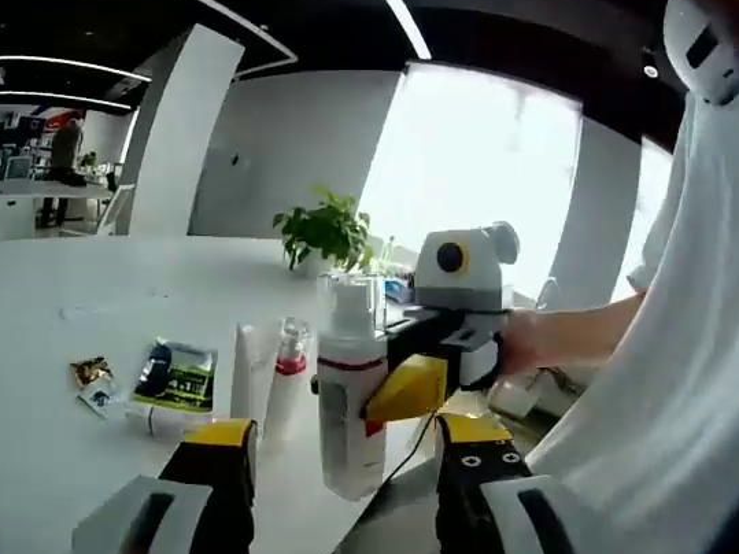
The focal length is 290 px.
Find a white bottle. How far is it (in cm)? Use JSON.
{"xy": [353, 351], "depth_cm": 12.7}
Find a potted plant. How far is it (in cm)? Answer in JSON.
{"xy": [328, 235], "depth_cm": 102.6}
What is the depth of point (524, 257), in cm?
202.8
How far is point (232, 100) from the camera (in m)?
3.26
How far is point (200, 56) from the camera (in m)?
1.93
